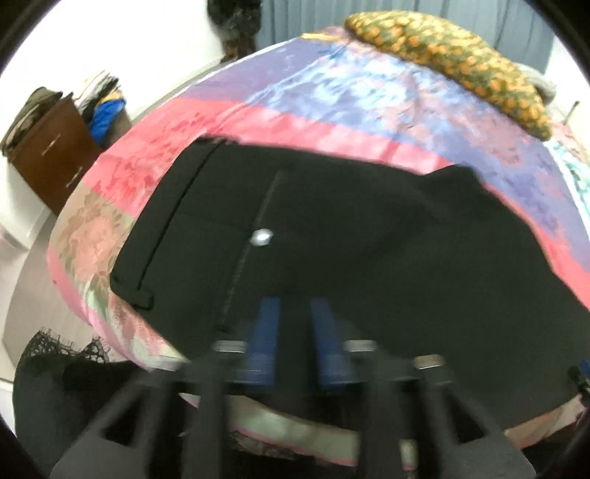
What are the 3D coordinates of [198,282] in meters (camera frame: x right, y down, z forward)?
(-0.062, 0.025, 0.144)

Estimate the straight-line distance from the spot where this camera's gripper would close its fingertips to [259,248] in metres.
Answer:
0.047

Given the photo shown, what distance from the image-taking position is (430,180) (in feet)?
0.625

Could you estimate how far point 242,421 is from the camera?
115 mm

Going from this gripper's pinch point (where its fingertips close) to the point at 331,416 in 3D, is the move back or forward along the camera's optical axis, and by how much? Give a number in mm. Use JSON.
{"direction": "back", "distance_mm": 21}

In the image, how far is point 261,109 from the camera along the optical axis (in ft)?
1.024

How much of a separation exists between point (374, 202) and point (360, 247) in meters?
0.045

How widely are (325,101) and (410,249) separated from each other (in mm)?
303

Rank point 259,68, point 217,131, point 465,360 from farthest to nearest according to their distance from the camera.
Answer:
point 259,68, point 217,131, point 465,360

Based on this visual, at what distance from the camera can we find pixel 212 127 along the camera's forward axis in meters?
0.284

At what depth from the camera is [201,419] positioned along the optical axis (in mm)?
40

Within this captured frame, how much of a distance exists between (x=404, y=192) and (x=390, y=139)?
151mm

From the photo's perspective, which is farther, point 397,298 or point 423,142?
point 423,142

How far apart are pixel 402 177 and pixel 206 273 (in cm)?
18.7

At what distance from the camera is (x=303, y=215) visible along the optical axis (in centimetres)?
17.1

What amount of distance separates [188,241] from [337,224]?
0.367 feet

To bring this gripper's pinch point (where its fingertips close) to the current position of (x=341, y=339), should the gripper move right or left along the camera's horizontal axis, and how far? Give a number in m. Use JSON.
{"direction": "right", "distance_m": 0.019}

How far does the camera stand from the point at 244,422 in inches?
4.51

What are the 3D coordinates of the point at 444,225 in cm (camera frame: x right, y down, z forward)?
(13.2, -1.7, 16.4)

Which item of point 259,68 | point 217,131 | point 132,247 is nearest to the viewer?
point 132,247

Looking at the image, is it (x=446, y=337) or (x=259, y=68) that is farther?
(x=259, y=68)

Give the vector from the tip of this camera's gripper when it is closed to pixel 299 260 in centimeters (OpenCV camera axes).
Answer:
(0.6, -2.4, 2.4)

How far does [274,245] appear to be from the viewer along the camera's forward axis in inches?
6.24

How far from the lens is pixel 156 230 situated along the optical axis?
160 millimetres

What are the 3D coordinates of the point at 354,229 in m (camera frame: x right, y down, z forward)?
(0.047, -0.011, 0.165)

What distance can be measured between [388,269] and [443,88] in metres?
0.715

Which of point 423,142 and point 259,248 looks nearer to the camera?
point 259,248
